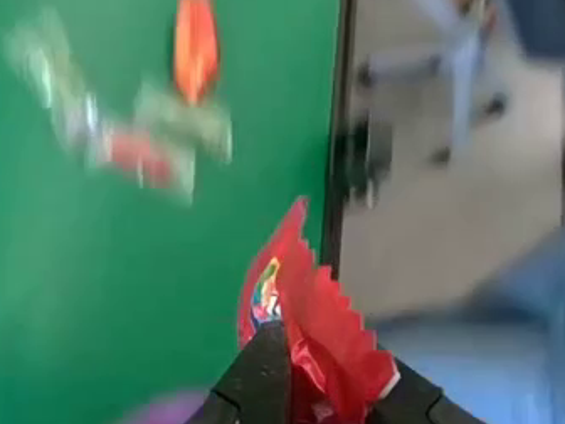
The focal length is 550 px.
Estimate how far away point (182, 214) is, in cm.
38.6
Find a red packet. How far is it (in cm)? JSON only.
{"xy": [345, 374], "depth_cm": 8.3}
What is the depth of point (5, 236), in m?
0.327
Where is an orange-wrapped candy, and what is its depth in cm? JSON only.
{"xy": [195, 21], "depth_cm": 39.9}
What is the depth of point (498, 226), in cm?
187.7
